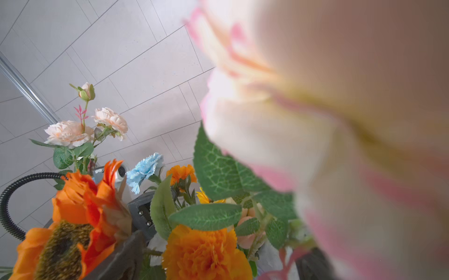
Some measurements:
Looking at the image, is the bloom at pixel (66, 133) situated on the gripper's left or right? left
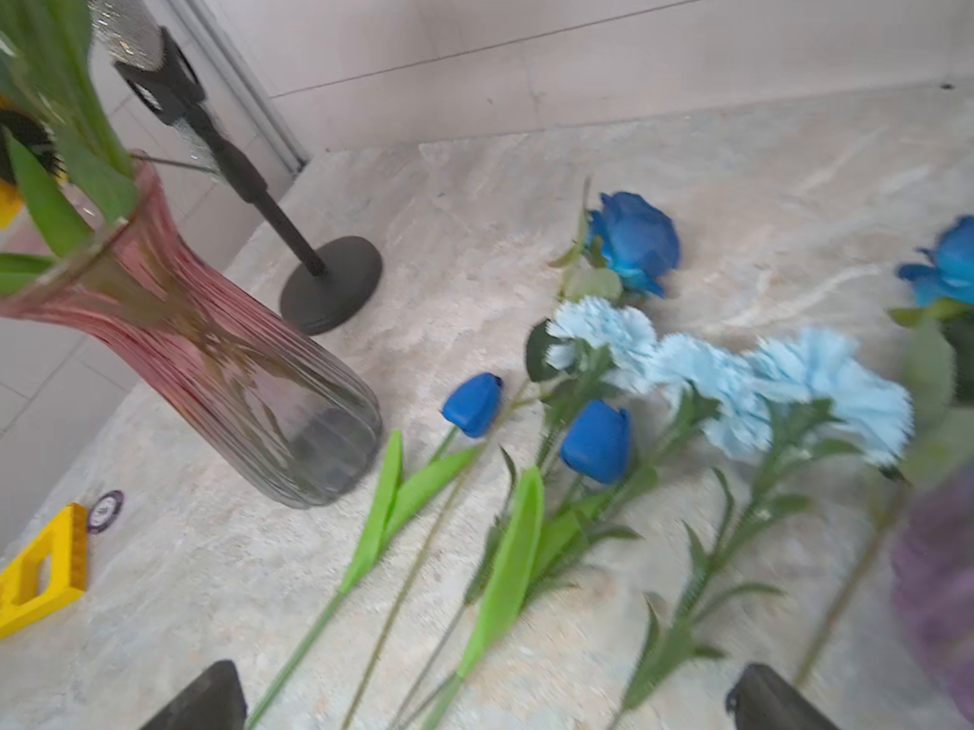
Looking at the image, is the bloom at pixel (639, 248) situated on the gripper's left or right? right
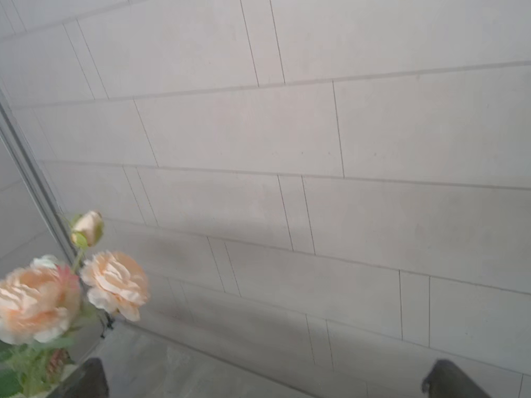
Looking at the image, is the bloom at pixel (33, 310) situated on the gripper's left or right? left
